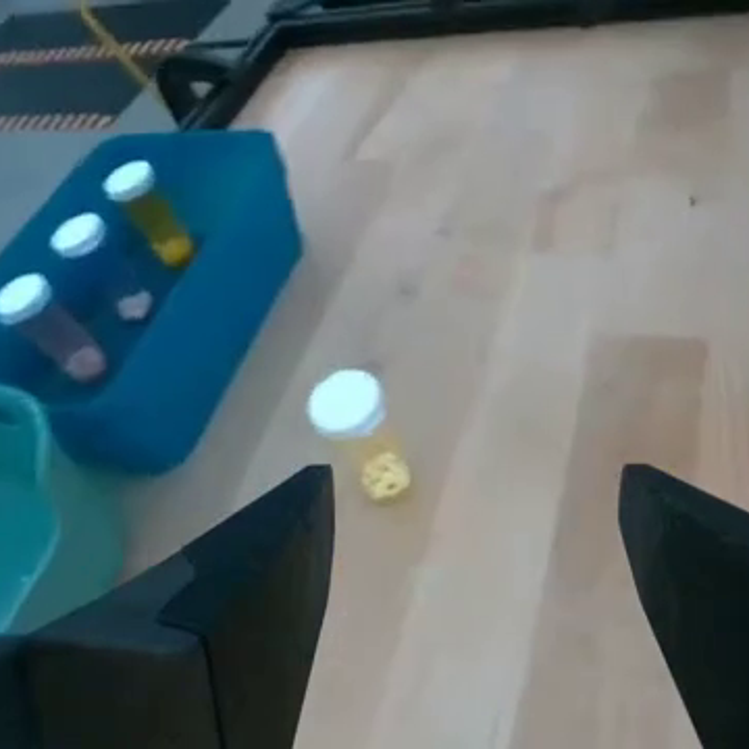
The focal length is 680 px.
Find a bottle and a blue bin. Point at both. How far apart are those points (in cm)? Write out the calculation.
Bottle: pixel (346, 402), depth ≈ 23.7 cm
Blue bin: pixel (130, 419), depth ≈ 27.9 cm
Difference across the image ≈ 9.5 cm
Depth difference = 27.9 − 23.7 = 4.2 cm
Straight-line distance = √(difference across the image² + depth difference²) = √(9.5² + 4.2²) = 10.4 cm
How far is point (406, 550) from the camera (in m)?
0.265
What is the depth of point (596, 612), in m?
0.234
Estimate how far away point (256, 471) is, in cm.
30.6
